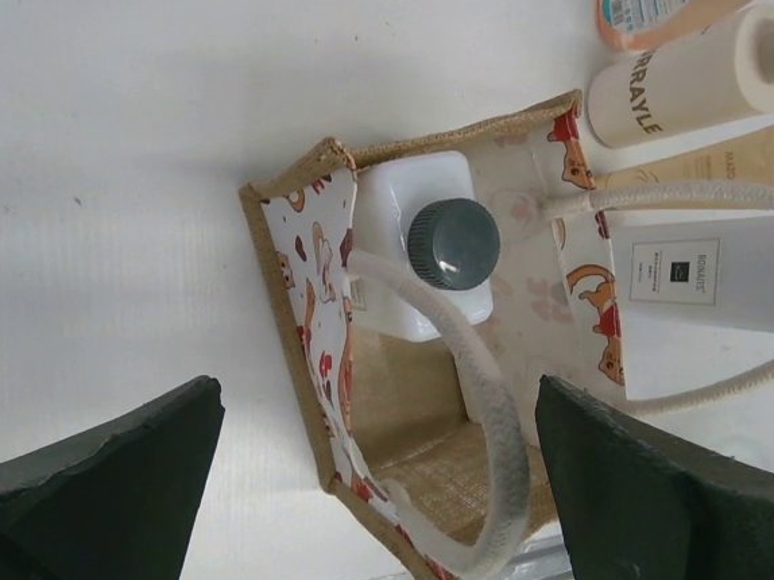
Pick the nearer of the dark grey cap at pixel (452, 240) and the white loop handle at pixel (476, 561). the white loop handle
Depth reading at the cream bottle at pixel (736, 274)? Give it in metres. around 0.350 meters
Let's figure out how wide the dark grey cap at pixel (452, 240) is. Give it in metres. around 0.036 meters
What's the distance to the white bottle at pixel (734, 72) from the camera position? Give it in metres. around 0.338 meters
